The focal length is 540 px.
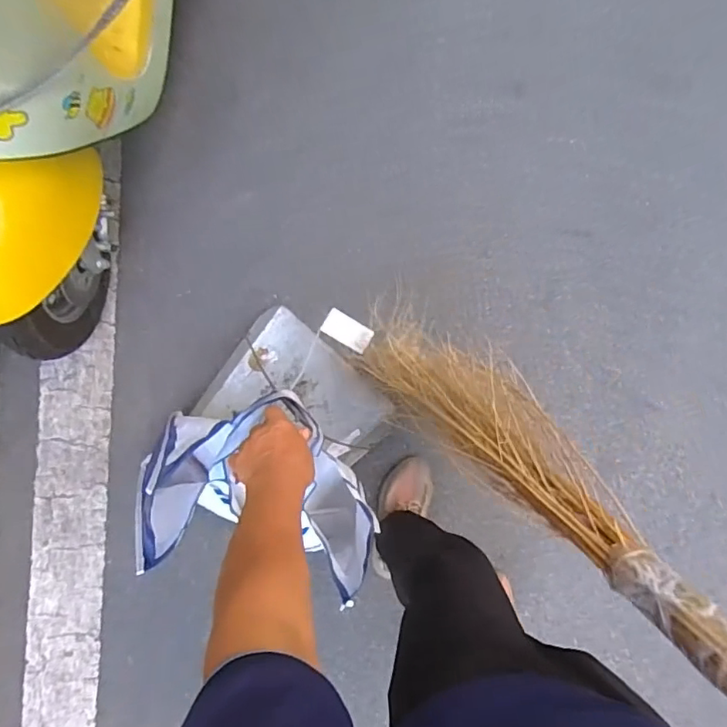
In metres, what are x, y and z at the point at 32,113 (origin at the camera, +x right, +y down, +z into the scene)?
(-0.392, -0.297, 0.638)

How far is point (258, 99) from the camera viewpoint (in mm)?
1135

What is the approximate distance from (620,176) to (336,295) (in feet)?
2.39

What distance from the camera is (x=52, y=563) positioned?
4.140ft

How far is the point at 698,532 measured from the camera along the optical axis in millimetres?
1320

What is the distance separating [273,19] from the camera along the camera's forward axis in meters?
1.08

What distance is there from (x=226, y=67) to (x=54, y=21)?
587mm

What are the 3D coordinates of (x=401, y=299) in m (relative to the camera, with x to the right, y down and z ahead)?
(0.089, -0.148, 1.246)

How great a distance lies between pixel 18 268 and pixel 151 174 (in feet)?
1.52

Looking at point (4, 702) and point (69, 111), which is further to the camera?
point (4, 702)

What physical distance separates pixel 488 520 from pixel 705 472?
56.0 centimetres

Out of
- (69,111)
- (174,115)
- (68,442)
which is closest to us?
(69,111)

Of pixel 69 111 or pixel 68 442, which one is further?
pixel 68 442

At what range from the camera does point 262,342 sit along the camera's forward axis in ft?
4.05

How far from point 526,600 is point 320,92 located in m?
1.27

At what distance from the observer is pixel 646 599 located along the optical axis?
50.9 cm

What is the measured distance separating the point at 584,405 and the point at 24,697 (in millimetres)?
1500

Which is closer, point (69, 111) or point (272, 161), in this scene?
point (69, 111)

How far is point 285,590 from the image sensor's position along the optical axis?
1.177 feet

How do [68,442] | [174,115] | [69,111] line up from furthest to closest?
1. [68,442]
2. [174,115]
3. [69,111]

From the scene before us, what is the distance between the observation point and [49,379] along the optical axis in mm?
1244

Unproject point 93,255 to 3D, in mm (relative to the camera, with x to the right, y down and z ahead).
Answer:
(-506, -203, 1008)

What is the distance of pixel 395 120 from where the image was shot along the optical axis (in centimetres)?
119.7
